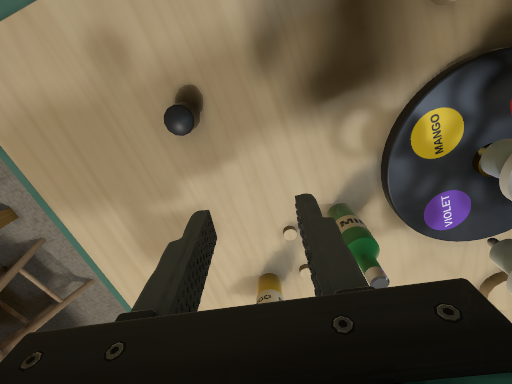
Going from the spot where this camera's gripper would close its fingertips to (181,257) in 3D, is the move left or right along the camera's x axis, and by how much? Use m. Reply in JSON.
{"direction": "left", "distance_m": 0.030}

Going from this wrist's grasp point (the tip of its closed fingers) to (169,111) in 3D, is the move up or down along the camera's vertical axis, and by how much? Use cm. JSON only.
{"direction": "up", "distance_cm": 8.5}

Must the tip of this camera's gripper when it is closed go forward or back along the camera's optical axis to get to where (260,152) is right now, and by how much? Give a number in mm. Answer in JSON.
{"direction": "forward", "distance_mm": 119}

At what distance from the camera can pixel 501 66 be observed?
0.22m

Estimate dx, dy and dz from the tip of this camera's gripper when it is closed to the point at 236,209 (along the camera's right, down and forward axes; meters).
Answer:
(-0.021, 0.005, 0.146)

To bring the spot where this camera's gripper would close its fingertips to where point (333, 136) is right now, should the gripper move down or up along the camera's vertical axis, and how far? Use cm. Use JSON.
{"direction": "up", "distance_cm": 7.1}

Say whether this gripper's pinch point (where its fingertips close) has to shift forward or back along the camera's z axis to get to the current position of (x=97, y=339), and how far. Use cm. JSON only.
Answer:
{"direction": "back", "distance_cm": 8.9}

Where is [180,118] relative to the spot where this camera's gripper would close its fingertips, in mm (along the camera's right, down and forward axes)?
(-65, -79, 77)

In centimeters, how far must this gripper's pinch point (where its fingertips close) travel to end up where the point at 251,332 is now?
9.7

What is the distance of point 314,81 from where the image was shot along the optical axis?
0.799ft

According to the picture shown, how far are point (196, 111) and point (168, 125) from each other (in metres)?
0.03

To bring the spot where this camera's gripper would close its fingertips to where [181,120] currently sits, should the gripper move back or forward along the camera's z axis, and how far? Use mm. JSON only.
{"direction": "forward", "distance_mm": 78}

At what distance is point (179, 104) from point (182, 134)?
26 millimetres

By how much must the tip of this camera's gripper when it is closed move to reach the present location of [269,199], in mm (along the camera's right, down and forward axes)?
(16, -6, 141)

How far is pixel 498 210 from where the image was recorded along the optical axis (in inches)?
10.99

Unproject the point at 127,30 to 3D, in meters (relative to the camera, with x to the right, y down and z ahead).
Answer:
(-0.112, -0.141, 0.229)

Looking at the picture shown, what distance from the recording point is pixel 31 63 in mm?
240

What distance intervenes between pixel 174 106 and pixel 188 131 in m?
0.02

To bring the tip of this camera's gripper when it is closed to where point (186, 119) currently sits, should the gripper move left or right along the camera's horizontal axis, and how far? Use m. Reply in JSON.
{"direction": "left", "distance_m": 0.060}

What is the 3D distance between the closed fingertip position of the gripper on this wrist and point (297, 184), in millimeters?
143
